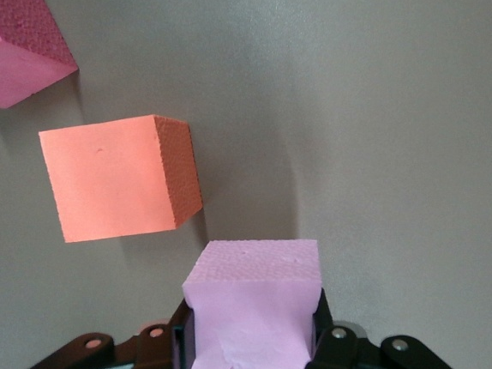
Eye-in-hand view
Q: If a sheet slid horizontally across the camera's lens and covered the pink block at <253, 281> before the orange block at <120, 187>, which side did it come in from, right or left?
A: right
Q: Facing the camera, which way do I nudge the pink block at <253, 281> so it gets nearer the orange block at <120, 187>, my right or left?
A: right
